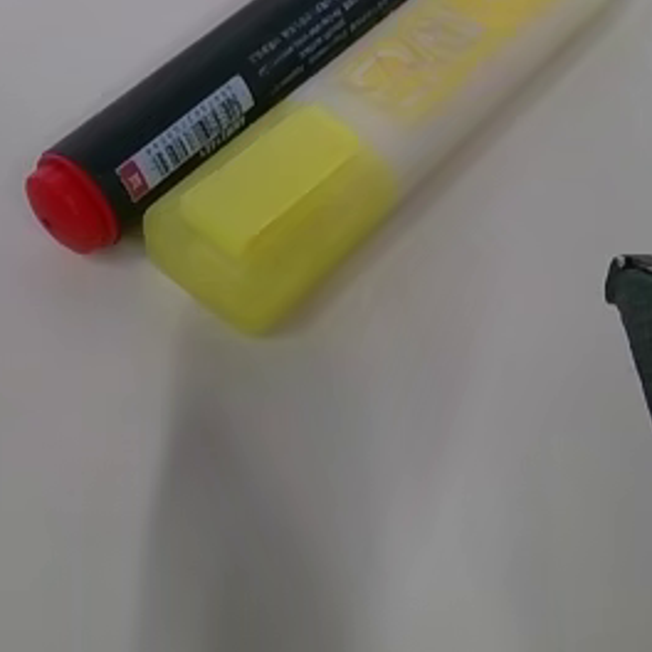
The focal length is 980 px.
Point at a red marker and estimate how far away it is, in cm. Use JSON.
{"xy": [97, 179], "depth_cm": 15.5}
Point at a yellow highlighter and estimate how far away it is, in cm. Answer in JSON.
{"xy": [267, 216], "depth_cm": 15.1}
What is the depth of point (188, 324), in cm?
14.9
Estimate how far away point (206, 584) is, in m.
0.124
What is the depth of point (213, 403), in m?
0.140
